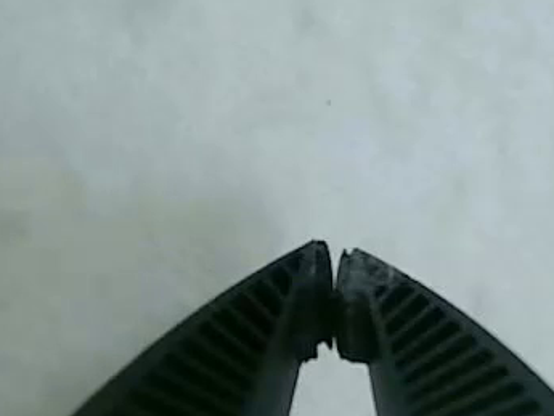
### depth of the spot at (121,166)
16.9 cm

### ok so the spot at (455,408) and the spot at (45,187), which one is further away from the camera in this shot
the spot at (45,187)

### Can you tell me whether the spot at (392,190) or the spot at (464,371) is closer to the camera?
the spot at (464,371)

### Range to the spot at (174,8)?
17.5 cm

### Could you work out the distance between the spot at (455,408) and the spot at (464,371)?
0.8 cm

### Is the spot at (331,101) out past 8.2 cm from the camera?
yes

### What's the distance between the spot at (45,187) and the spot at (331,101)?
6.7 cm

